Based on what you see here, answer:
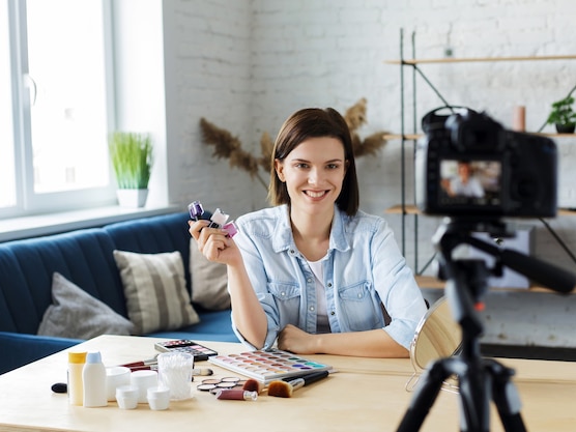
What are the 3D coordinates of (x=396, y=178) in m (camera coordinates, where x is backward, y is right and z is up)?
(-5.33, 0.65, 0.22)

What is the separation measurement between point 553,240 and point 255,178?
6.05 feet

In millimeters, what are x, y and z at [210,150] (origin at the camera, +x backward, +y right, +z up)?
(-5107, -441, 373)

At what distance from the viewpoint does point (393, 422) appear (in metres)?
1.63

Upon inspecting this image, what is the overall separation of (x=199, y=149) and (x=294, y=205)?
2.58 metres

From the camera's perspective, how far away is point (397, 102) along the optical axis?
5.28m

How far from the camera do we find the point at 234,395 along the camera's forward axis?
1780 mm

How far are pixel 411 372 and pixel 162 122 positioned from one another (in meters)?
2.89

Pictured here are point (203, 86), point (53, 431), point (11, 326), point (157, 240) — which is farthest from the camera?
point (203, 86)

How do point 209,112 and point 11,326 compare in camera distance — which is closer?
point 11,326

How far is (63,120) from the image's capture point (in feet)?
14.1

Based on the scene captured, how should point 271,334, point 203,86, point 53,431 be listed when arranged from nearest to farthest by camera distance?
point 53,431
point 271,334
point 203,86

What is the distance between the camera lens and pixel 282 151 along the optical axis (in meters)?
2.46

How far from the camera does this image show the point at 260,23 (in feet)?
18.2

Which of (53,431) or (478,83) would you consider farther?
(478,83)

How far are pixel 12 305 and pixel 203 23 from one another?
2.30m

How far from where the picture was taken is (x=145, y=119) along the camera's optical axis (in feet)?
15.3

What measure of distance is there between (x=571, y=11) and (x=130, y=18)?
2389 mm

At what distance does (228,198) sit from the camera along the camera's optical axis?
5.34m

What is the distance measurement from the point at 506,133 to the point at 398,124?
4.17m

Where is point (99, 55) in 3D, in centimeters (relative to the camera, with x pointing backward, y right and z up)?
(-458, -96, 82)

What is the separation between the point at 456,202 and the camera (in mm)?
1155

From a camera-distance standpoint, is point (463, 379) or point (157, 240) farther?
point (157, 240)
